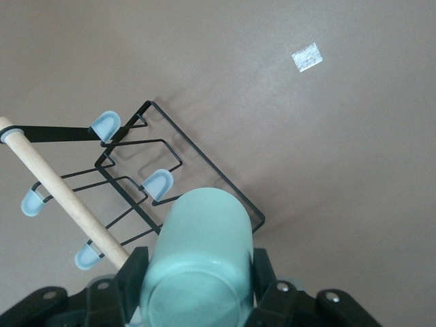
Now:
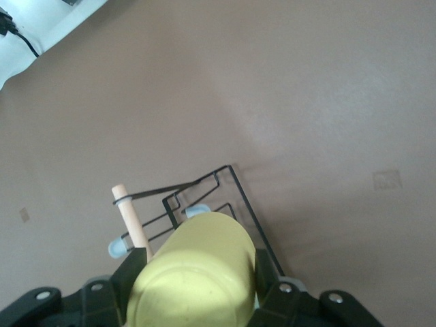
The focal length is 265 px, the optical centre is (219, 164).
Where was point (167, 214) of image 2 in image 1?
[105, 179]
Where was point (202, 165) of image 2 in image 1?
[125, 112]
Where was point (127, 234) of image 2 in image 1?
[38, 184]
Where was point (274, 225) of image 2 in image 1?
[216, 146]
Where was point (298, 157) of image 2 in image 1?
[216, 67]
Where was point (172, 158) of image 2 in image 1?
[91, 118]
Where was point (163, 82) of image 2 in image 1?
[55, 39]
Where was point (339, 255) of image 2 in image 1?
[287, 151]
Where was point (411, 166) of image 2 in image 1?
[323, 35]
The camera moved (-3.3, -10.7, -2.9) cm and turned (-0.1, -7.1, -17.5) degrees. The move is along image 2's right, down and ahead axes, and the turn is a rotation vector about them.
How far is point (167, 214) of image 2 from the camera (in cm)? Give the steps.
In image 1: (105, 179)
Lens distortion: small
Without the rotation = (105, 179) rotated by (0.1, 7.1, 17.5) degrees = (142, 149)
Shift in y = 149 - 214 = -65 px
Pixels from centre = 149 - 164 = -15 px
Depth = (focal length * move down - pixels from centre * move ahead) / shift = (265 * (-10.7) - (-15) * (-2.9)) / (-65) = (-2835.5 - 43.5) / (-65) = -2879 / (-65) = 44.3 cm
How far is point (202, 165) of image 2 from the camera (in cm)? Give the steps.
In image 1: (125, 112)
Lens distortion: small
Without the rotation = (125, 112) rotated by (0.1, 7.1, 17.5) degrees = (179, 93)
Shift in y = 93 - 165 = -72 px
Pixels from centre = 93 - 164 = -71 px
Depth = (focal length * move down - pixels from centre * move ahead) / shift = (265 * (-10.7) - (-71) * (-2.9)) / (-72) = (-2835.5 - 205.9) / (-72) = -3041.4 / (-72) = 42.2 cm
